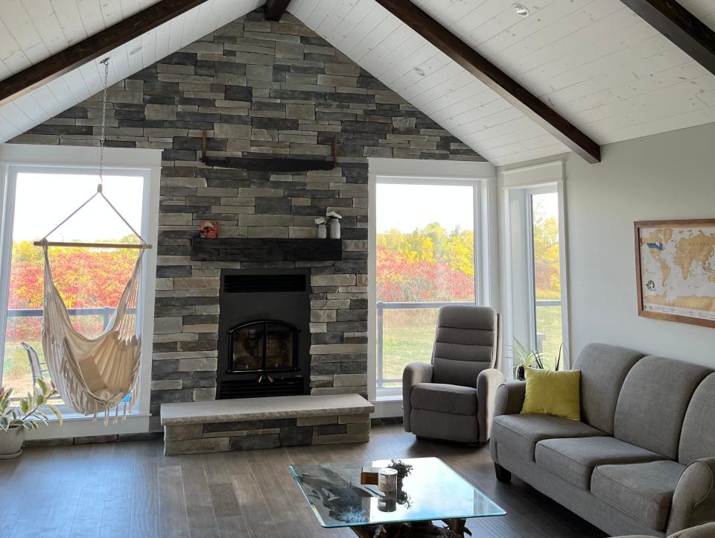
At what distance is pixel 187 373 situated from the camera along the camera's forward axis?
16.0 feet

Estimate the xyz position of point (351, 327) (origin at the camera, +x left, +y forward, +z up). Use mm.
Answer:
(54, 5312, -561)

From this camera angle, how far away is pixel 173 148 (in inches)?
195

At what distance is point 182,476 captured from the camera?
3912 mm

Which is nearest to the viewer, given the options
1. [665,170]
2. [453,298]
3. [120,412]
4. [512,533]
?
[512,533]

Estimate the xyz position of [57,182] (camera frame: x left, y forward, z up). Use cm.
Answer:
(261, 481, 75)

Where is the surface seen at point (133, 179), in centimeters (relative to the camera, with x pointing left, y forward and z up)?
(201, 497, 81)

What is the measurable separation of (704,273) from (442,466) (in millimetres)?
2113

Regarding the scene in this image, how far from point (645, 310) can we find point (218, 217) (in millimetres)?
3574

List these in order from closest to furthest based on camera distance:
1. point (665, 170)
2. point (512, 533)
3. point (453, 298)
1. point (512, 533)
2. point (665, 170)
3. point (453, 298)

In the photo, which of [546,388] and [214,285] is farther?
[214,285]

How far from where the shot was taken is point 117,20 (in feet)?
11.9

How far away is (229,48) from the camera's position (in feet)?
16.8

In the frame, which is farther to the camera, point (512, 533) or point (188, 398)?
point (188, 398)

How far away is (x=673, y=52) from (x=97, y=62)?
154 inches

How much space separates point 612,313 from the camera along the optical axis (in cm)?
432

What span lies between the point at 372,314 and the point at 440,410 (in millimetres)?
1190

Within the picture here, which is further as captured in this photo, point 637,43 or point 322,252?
point 322,252

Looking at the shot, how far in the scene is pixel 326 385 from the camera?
5.21 meters

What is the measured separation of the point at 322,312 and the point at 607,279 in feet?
8.16

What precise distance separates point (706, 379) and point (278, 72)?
4245 millimetres

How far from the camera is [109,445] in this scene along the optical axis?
461 centimetres

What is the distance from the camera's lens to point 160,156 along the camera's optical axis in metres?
4.91
